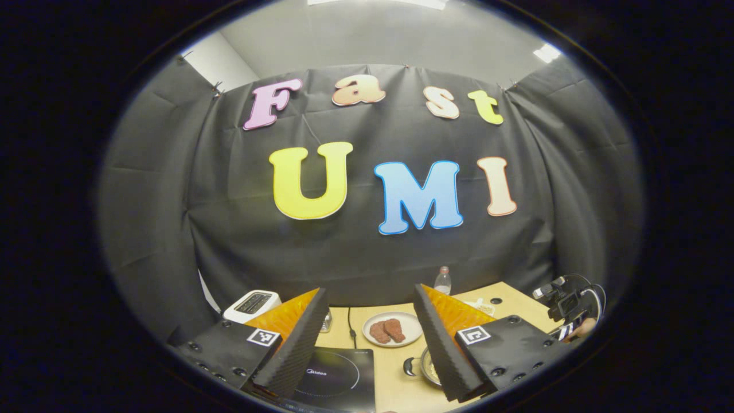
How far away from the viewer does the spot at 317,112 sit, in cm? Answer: 71.2 centimetres.
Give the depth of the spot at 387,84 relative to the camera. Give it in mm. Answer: 748 millimetres.
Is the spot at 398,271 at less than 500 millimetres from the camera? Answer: No.
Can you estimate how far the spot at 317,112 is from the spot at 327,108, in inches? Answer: 2.0 inches.
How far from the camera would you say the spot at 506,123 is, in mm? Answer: 751 millimetres.
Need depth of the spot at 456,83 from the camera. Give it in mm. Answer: 781 millimetres.
